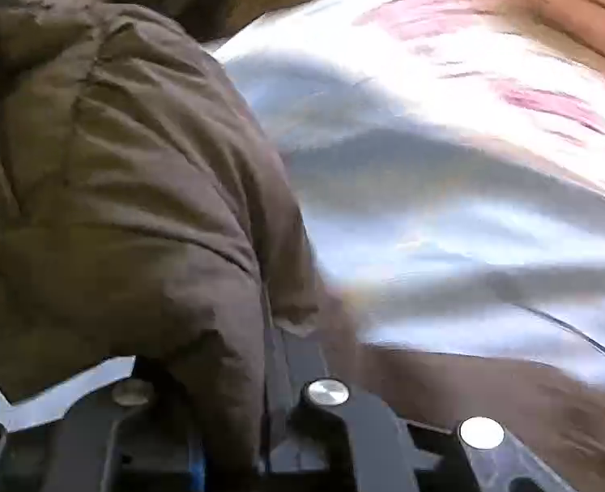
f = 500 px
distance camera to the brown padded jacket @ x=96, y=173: 7.5 cm.
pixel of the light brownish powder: Not in this picture.
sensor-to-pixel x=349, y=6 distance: 65.5 cm.
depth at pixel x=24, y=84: 7.6 cm.
